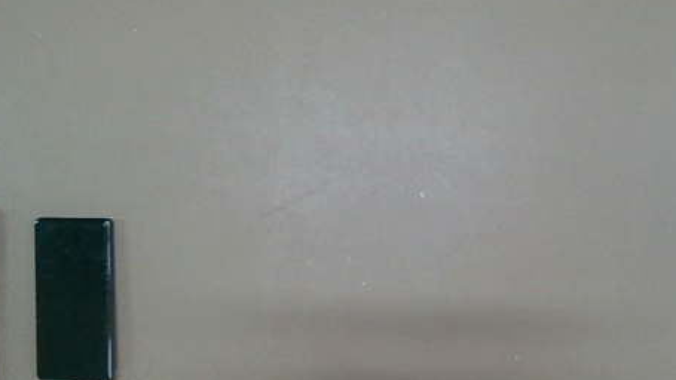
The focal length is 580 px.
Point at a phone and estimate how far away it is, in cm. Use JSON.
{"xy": [75, 245], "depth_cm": 53.7}
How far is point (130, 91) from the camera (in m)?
0.532
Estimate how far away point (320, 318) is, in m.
0.549
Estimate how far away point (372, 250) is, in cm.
54.4
